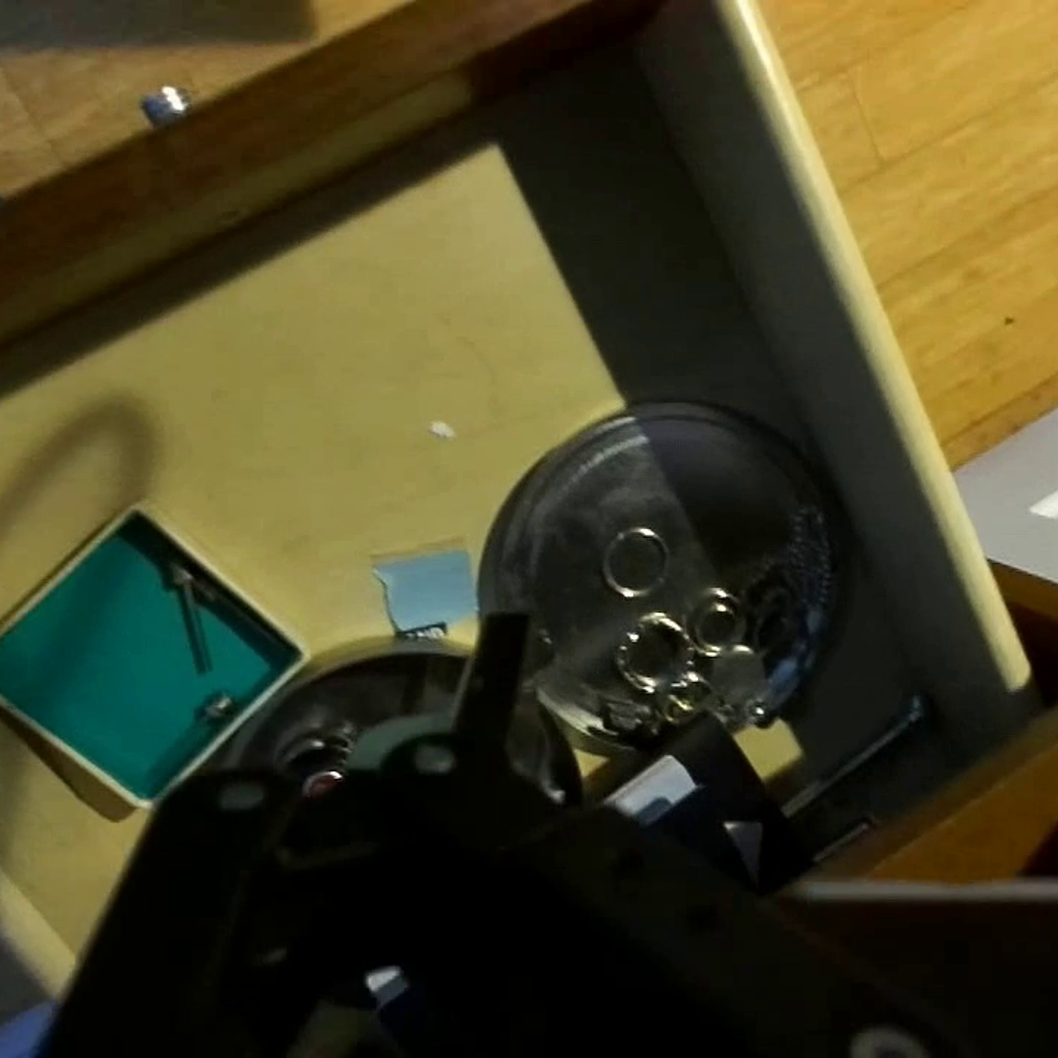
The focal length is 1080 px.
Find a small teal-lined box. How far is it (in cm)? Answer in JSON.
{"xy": [90, 666], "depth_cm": 33.4}
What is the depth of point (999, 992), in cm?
8.5
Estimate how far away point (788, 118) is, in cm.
29.4
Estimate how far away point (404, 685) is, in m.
0.36
